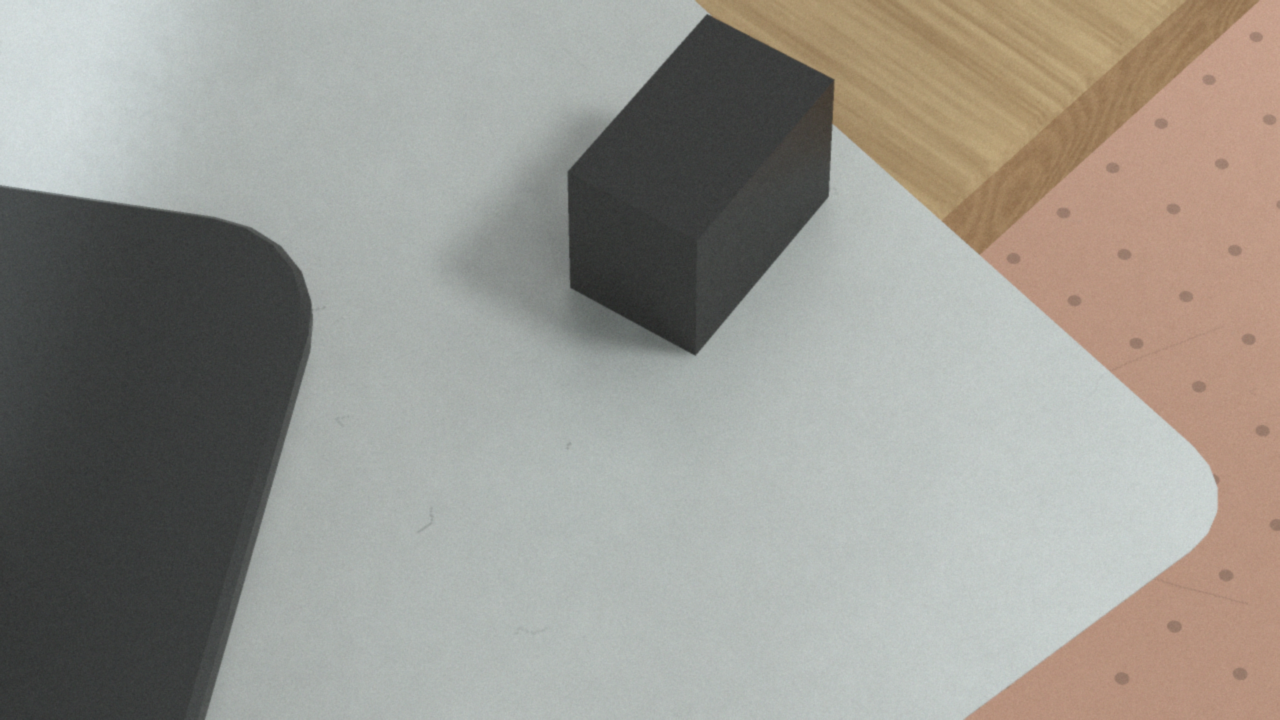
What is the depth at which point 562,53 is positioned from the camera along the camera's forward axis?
991 millimetres

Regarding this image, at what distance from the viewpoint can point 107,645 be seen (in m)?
0.890

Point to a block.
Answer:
(700, 183)

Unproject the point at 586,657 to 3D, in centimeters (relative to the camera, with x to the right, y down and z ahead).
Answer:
(-1.0, 5.7, 90.0)

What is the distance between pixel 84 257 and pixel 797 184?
0.476 feet

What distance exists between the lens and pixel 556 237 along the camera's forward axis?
3.154ft

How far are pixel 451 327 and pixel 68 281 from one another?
7.8 cm

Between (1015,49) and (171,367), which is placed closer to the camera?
(171,367)

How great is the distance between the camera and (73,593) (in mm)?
897

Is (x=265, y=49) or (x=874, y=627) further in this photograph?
(x=265, y=49)

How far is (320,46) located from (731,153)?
0.111 m

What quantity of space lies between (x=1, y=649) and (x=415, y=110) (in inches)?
6.29

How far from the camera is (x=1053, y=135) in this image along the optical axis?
0.988 meters

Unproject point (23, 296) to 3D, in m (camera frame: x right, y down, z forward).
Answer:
(-0.124, -0.013, 0.940)

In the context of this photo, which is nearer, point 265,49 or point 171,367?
point 171,367

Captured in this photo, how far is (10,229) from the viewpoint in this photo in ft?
3.117

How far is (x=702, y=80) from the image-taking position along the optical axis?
937 mm

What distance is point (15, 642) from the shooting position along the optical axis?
891 millimetres
